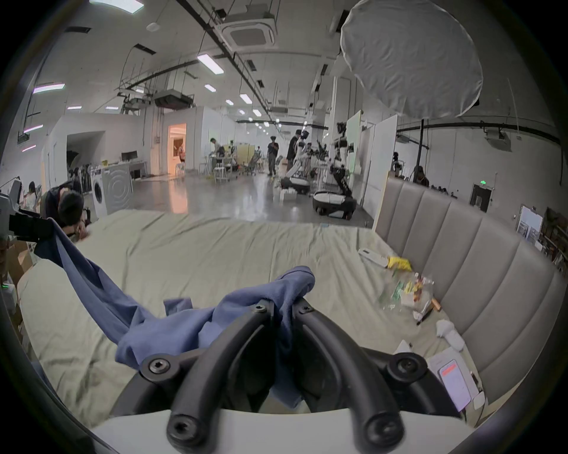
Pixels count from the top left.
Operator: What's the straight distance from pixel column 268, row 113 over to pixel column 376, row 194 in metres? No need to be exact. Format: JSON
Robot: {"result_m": 6.2}
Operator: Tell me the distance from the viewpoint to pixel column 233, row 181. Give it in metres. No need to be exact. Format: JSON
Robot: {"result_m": 5.1}
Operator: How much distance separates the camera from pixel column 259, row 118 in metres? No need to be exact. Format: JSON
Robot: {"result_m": 6.4}
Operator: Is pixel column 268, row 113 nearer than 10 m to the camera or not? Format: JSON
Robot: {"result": true}
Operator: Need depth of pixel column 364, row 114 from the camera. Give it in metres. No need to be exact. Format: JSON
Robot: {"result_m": 5.0}
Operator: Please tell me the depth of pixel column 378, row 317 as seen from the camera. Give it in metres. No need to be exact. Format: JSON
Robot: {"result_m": 0.4}
